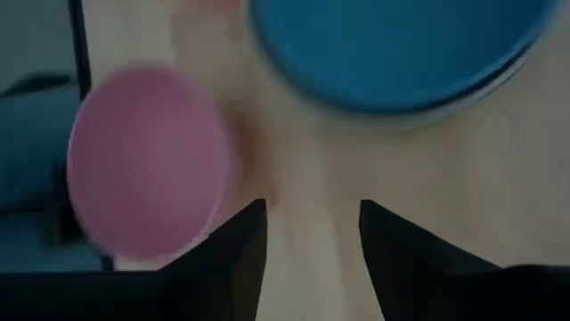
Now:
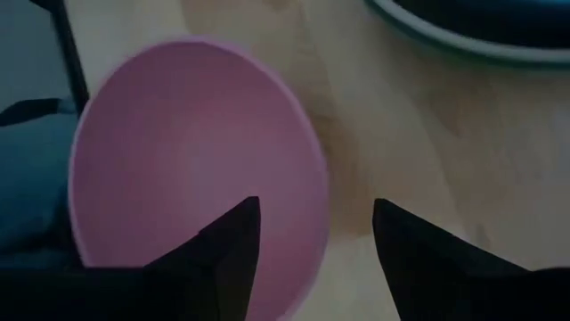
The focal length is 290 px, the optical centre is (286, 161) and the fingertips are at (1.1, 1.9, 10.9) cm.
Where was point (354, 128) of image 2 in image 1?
[274, 134]
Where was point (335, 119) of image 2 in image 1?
[262, 126]
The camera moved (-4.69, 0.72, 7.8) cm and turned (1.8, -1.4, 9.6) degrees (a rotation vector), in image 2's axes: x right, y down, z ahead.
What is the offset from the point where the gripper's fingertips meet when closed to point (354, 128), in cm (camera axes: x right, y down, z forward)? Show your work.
Same point in image 1: (274, 134)
Lens distortion: small
Corrected for the turn = (274, 134) rotated by (-1.8, 1.4, -9.6) degrees = (278, 145)
Shift in x = 278 - 354 = -76 px
Pixels from centre = 278 - 286 = -8 px
Depth = (focal length * move right - pixels from centre * move ahead) / shift = (290 * (-4.69) - (-8) * 7.8) / (-76) = (-1360.1 - (-62.4)) / (-76) = -1297.7 / (-76) = 17.1 cm
Right of the camera = (x - centre x) * depth / focal length = (354 - 286) * 17.1 / 290 = 4.0 cm
Down from the camera = (y - centre y) * depth / focal length = (128 - 161) * 17.1 / 290 = -1.9 cm
Offset = (right, down, depth) - fingertips = (4.0, -1.9, 17.1) - (1.1, 1.9, 10.9) = (2.9, -3.8, 6.2) cm
Between the fingers? no
